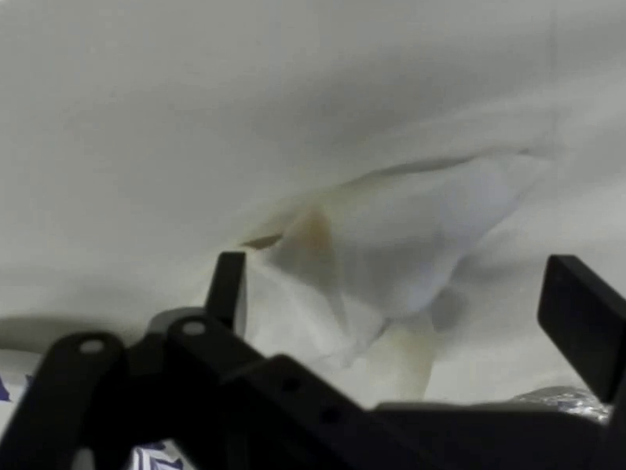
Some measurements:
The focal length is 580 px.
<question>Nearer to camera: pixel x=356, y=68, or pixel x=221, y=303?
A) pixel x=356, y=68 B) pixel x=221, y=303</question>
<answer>B</answer>
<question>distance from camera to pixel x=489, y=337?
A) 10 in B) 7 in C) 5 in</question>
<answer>A</answer>
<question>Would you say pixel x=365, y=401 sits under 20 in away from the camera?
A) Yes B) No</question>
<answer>A</answer>
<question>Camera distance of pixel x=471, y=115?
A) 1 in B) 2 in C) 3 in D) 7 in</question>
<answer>D</answer>
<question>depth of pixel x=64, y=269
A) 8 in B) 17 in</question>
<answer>A</answer>
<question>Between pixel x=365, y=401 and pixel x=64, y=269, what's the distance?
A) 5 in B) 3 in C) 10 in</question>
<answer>A</answer>
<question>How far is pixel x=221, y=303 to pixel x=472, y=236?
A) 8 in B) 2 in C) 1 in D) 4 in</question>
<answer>D</answer>
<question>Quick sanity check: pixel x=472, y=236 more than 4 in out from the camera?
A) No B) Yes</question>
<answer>B</answer>
